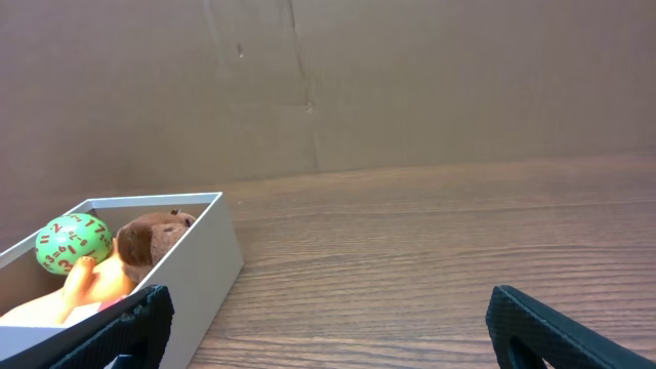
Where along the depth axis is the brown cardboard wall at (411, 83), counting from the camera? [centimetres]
Somewhere near 55.9 cm.
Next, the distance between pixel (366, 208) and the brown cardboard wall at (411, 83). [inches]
Approximately 9.0 in.
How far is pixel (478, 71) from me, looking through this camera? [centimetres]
Approximately 53.9 cm.
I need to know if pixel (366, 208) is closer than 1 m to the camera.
Yes
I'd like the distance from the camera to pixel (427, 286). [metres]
0.346 m or so.
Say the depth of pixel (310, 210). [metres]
About 0.523 m.
